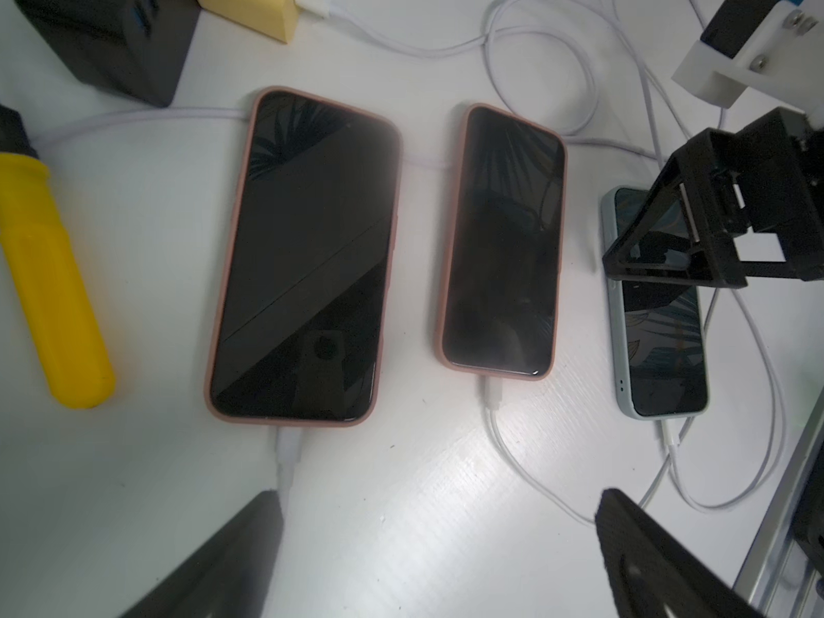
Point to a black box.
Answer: [120, 43]
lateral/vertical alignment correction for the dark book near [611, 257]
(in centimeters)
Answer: I can't find the dark book in this picture.
